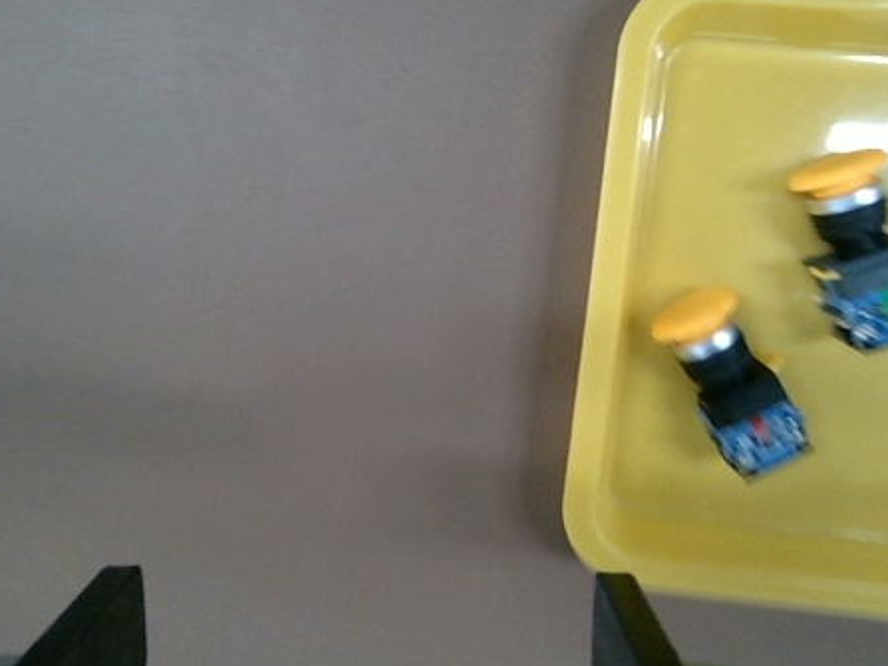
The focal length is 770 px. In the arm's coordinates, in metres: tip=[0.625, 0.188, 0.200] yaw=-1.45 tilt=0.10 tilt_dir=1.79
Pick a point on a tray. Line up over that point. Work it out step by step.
Tray: pixel (618, 287)
Going straight down, the gripper lands at: (440, 383)
Gap right in the image ≈ 0.075 m
Gap up in the image ≈ 0.048 m
Image right, in the arm's axes = (cos(yaw), sin(yaw)) = (cos(-1.45), sin(-1.45)) = (0.121, -0.993)
Image up, in the arm's axes = (-sin(yaw), cos(yaw)) = (0.993, 0.121)
Move = gap right × image right + gap up × image up = 0.075 × (0.121, -0.993) + 0.048 × (0.993, 0.121) = (0.057, -0.069) m
New position = tip + move = (0.625, 0.188) + (0.057, -0.069) = (0.682, 0.119) m
Length of the move = √(0.057² + (-0.069)²) = 0.089 m
Lined up before moving (within 0.02 m)? 0.089 ≥ 0.02, so no
